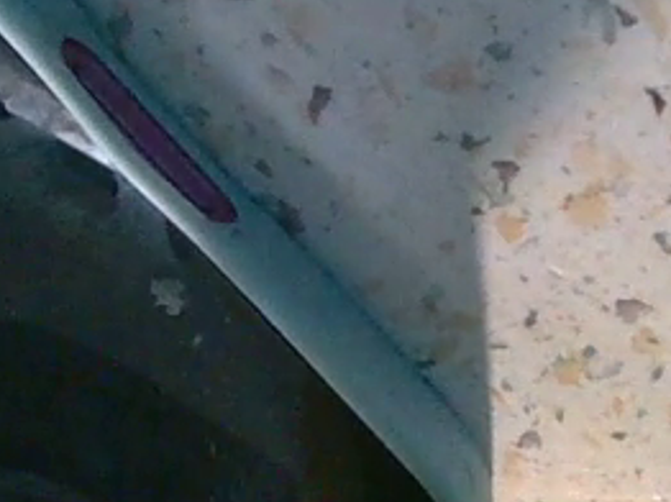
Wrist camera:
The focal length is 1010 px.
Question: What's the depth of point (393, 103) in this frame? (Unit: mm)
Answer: I'd say 88 millimetres.

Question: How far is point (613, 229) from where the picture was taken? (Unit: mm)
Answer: 86 millimetres.

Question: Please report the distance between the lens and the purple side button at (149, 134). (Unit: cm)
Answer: 9.0 centimetres, roughly.

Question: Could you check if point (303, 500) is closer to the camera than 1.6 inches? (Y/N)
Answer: N

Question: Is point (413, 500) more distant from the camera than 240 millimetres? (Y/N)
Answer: N

